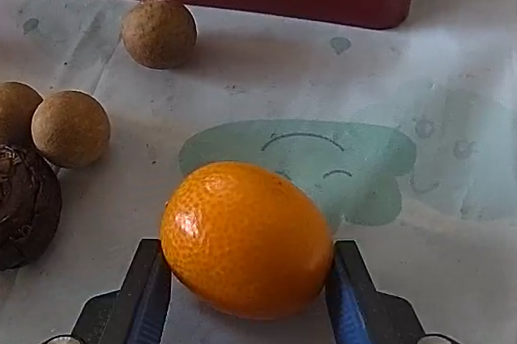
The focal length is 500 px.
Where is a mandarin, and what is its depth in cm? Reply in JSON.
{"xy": [247, 240], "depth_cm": 10.1}
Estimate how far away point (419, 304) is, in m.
0.122
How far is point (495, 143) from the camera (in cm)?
14.7
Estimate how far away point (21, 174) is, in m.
0.128
